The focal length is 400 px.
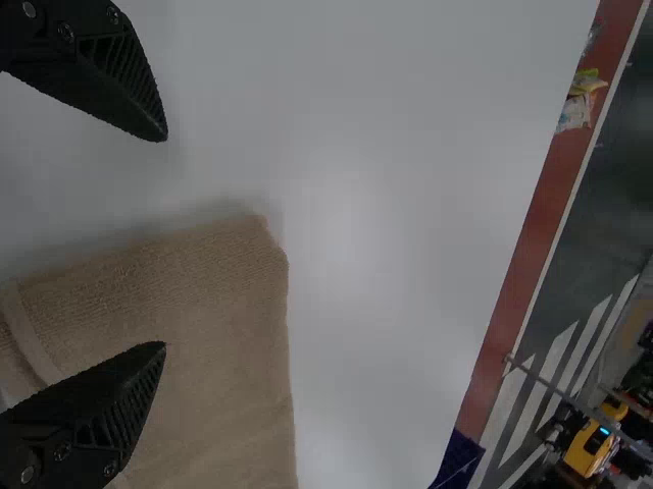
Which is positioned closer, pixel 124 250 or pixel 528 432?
pixel 124 250

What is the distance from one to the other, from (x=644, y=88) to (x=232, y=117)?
142.18 inches

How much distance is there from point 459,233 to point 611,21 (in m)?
2.457

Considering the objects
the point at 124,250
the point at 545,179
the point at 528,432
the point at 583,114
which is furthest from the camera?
the point at 528,432

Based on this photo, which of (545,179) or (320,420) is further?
(545,179)

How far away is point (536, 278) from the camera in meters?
3.124

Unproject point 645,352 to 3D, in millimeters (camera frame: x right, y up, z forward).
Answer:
(6546, -2310, 8126)

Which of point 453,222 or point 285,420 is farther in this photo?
point 453,222

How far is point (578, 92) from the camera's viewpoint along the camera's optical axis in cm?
171.5

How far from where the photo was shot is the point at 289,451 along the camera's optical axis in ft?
1.357

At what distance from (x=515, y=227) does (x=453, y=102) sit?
0.868ft

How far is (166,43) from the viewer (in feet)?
0.716

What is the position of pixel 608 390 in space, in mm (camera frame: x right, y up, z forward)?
(5060, -2694, 7095)

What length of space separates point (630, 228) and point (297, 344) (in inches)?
196.20

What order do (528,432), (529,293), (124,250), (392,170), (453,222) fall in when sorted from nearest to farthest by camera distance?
(124,250) → (392,170) → (453,222) → (529,293) → (528,432)

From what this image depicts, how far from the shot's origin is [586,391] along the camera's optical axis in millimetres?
6529

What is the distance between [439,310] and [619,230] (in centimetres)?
443.3

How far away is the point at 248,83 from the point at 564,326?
4841mm

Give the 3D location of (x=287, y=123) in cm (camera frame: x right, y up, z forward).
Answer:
(-2.8, 8.3, 28.6)

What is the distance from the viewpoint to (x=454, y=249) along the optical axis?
50.0 cm

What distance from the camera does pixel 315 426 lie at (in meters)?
0.484

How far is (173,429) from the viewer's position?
0.304 m

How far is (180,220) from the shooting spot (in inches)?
10.50
